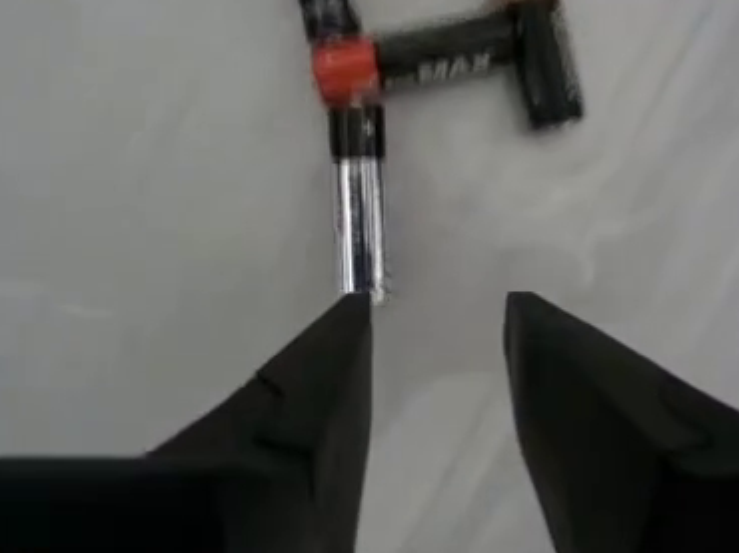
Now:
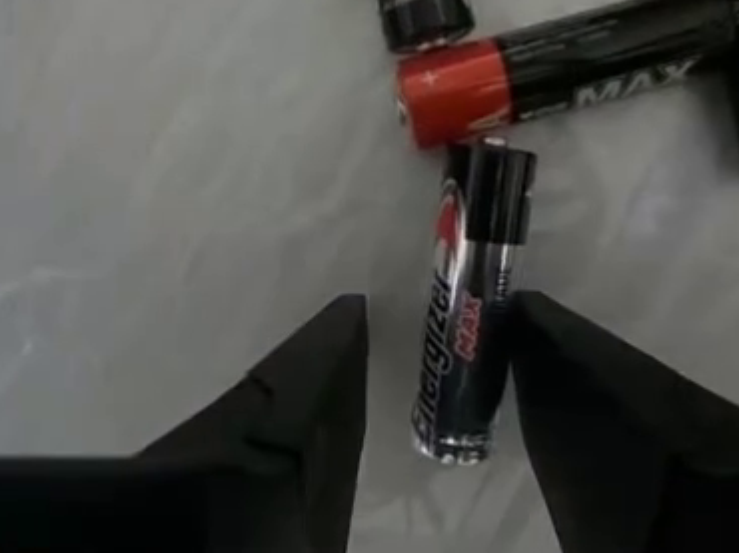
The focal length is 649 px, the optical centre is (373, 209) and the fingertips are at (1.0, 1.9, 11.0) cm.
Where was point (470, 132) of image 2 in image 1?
[356, 94]
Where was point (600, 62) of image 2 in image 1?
[434, 53]
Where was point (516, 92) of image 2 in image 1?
[381, 68]
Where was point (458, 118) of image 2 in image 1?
[346, 83]
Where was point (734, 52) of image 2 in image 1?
[517, 53]
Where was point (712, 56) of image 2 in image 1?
[502, 53]
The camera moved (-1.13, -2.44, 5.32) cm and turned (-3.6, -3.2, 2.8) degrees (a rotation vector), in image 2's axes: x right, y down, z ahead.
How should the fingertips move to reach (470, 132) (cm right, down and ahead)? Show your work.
In image 1: (356, 94)
Lens distortion: small
Corrected for the turn = (356, 94) rotated by (3.6, 3.2, -2.8) degrees = (386, 52)
Shift in x = 386 - 470 = -84 px
Pixels from centre = 386 - 373 = 13 px
Depth = (focal length · move right - pixels from centre · move ahead) / shift = (649 · (-1.13) - 13 · 5.32) / (-84) = (-733.37 - 69.16) / (-84) = -802.53 / (-84) = 9.6 cm
Right of the camera = (x - centre x) · depth / focal length = (470 - 373) · 9.6 / 649 = 1.4 cm
Down from the camera = (y - centre y) · depth / focal length = (132 - 209) · 9.6 / 649 = -1.1 cm
From the fingertips = (right, down, depth) - fingertips = (1.4, -1.1, 9.6) - (1.0, 1.9, 11.0) = (0.4, -3.0, -1.4) cm
Between the fingers? no
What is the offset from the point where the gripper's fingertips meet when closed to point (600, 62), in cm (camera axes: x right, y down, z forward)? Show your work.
In image 1: (434, 53)
Lens distortion: small
Corrected for the turn = (434, 53) rotated by (3.6, 3.2, -2.8) degrees = (463, 4)
Shift in x = 463 - 600 = -137 px
Pixels from centre = 463 - 373 = 90 px
Depth = (focal length · move right - pixels from centre · move ahead) / shift = (649 · (-1.13) - 90 · 5.32) / (-137) = (-733.37 - 478.8) / (-137) = -1212.17 / (-137) = 8.8 cm
Right of the camera = (x - centre x) · depth / focal length = (600 - 373) · 8.8 / 649 = 3.1 cm
Down from the camera = (y - centre y) · depth / focal length = (62 - 209) · 8.8 / 649 = -2.0 cm
From the fingertips = (right, down, depth) - fingertips = (3.1, -2.0, 8.8) - (1.0, 1.9, 11.0) = (2.1, -3.9, -2.2) cm
Between the fingers? no
